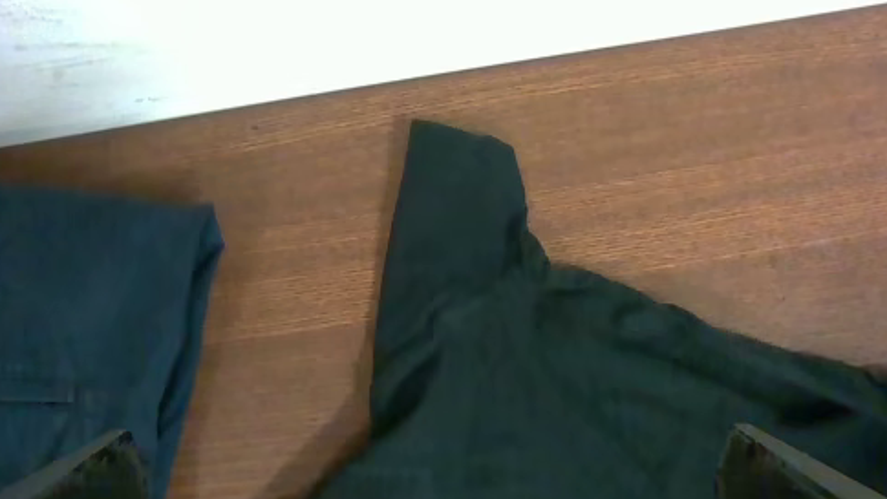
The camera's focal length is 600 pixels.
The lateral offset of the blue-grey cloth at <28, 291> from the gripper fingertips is 220 millimeters to the left.
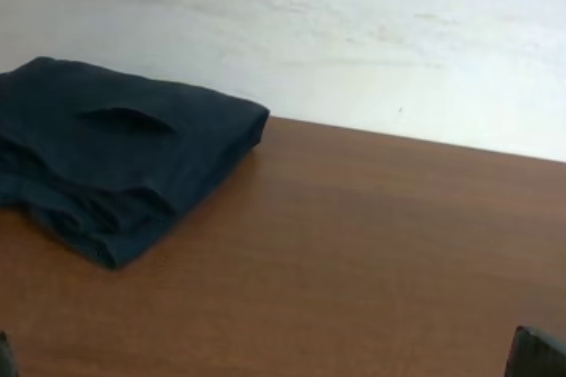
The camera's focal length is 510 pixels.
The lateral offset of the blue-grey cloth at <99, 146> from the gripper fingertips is 141 millimeters to the left.
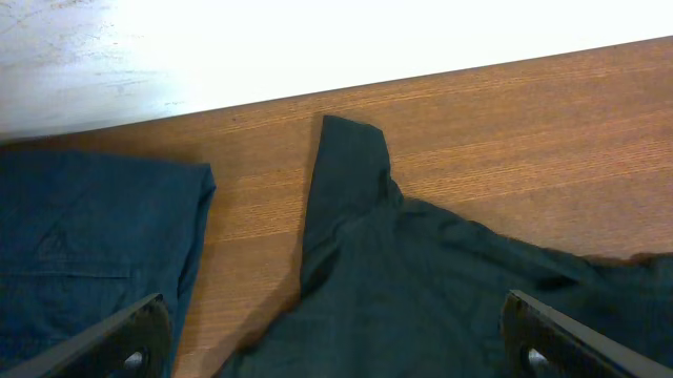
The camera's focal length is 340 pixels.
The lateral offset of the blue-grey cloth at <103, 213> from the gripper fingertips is 220 millimeters to the left.
